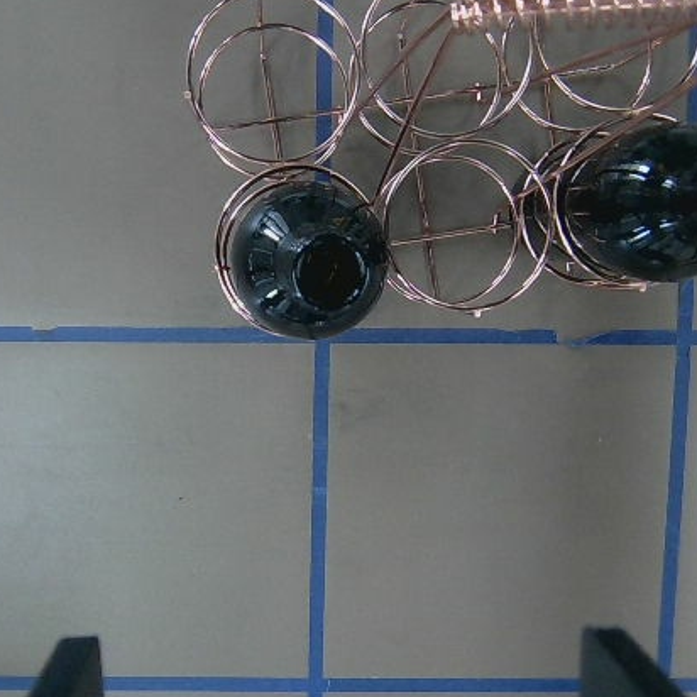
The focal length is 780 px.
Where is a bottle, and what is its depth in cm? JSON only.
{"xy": [658, 207], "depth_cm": 33.2}
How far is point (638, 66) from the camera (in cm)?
49.2
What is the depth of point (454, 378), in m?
0.511
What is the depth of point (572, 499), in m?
0.519
